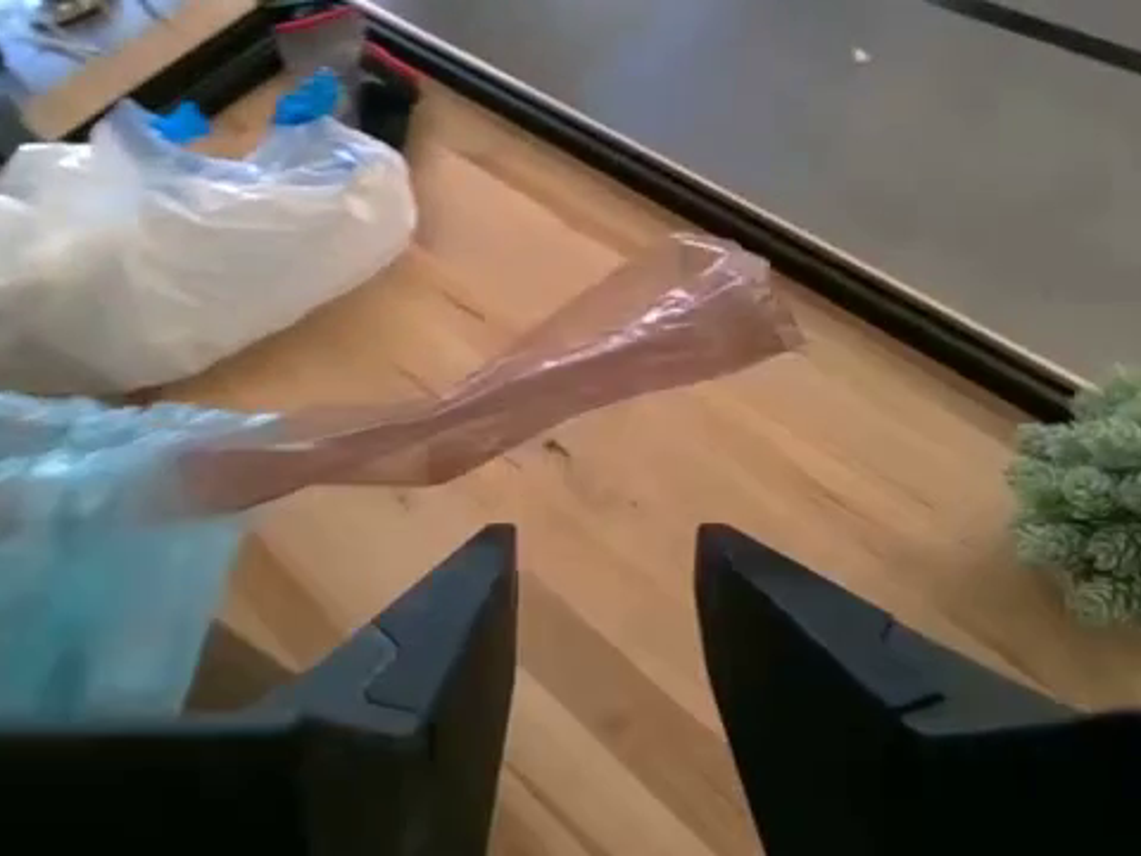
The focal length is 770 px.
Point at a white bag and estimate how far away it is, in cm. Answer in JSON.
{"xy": [79, 284], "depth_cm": 50.7}
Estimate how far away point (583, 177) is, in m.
0.607
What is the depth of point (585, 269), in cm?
56.2
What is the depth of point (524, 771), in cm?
40.4
